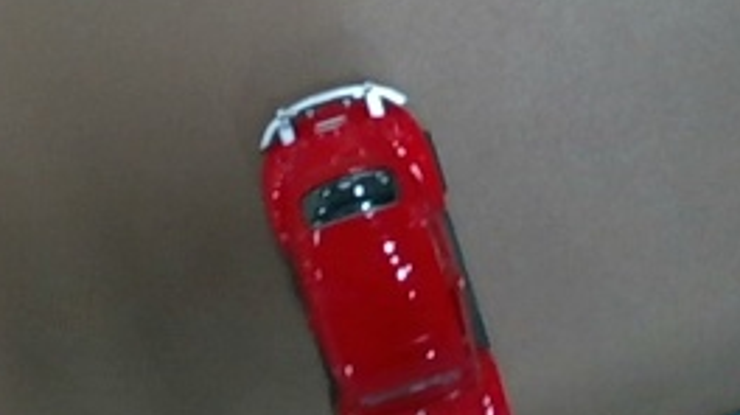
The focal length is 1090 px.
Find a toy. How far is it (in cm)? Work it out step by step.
Pixel: (354, 183)
Opposite edges: (309, 322), (463, 271)
Apparent size = √((463 - 309)² + (322 - 271)²) = 162 px
True size ≈ 4.1 cm
Depth = focal length · true size / apparent size = 1090 · 4.1 / 162 = 27.6 cm
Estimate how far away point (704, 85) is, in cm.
29.1
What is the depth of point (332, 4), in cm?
28.8
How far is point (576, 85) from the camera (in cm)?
29.1
